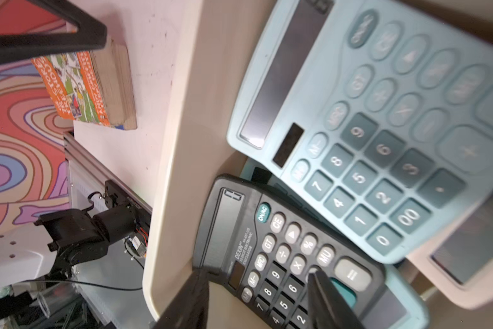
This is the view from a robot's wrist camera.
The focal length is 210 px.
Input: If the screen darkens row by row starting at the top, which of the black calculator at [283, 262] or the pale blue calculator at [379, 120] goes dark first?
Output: the pale blue calculator
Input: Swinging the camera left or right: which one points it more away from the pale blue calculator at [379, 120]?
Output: left
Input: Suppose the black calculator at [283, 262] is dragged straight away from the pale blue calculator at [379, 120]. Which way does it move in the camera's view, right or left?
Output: left
